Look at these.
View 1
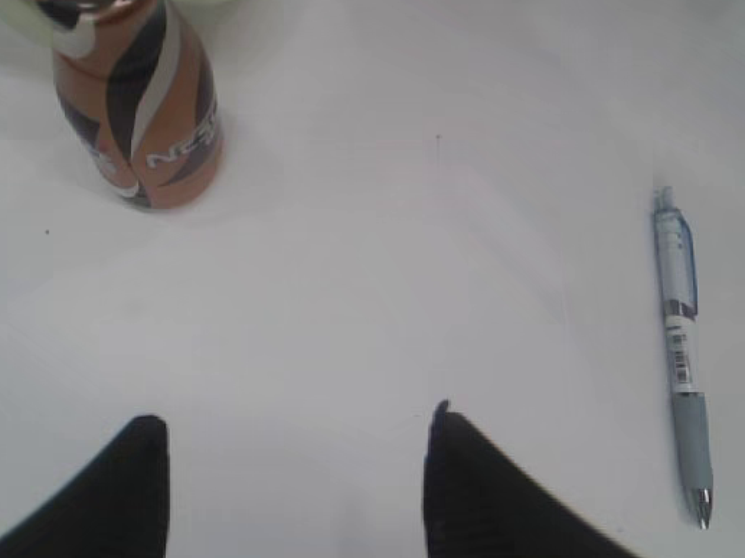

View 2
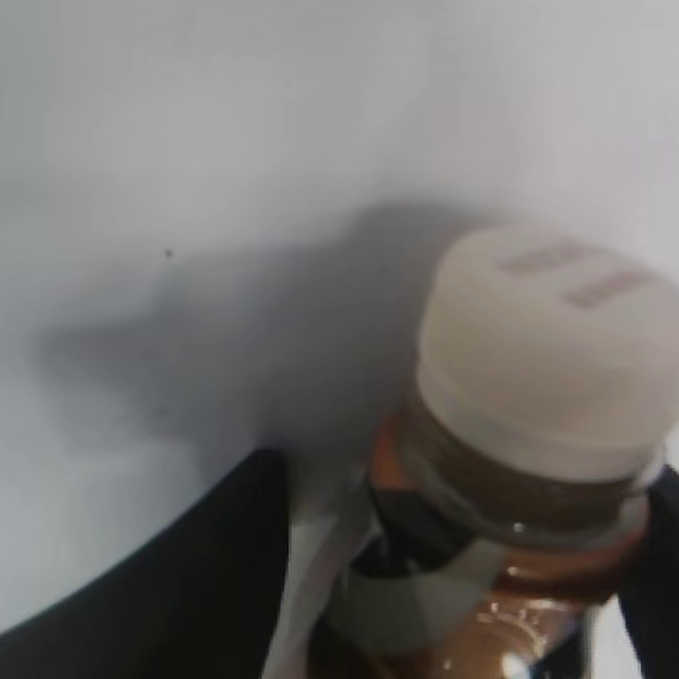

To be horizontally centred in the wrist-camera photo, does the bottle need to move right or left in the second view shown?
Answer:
left
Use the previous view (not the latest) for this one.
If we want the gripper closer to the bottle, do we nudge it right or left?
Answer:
left
